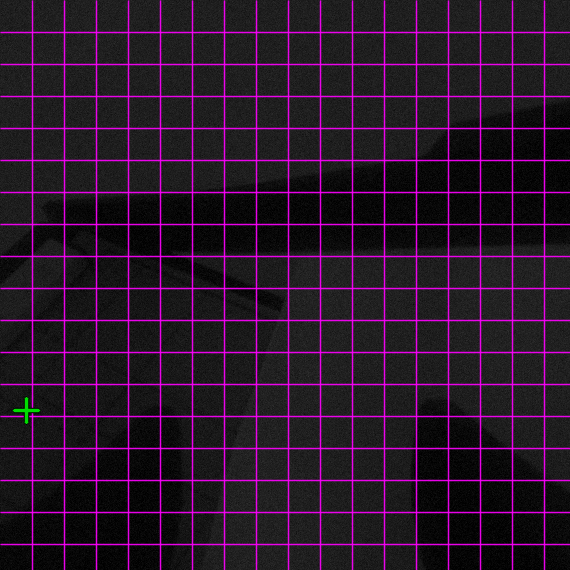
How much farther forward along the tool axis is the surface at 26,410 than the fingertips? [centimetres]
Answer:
9.2 centimeters from the fingertips.
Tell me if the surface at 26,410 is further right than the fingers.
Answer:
No
